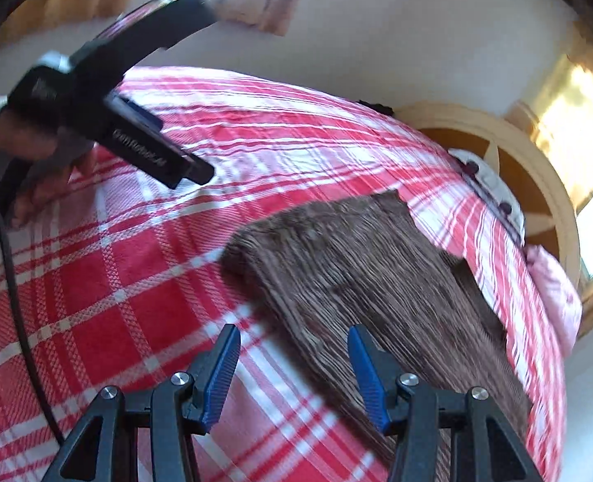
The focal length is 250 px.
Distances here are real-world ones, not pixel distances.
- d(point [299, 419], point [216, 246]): 0.121 meters
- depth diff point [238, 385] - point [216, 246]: -0.054 meters
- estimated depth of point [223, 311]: 0.137 meters
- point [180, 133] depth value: 0.228 meters
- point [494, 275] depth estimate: 0.441 meters
